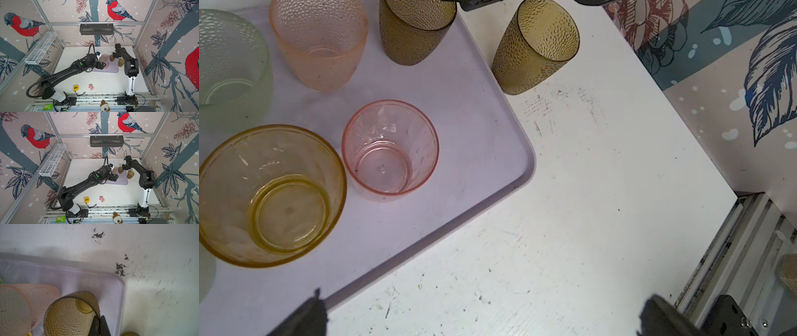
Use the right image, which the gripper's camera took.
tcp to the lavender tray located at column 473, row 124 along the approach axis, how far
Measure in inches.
10.9
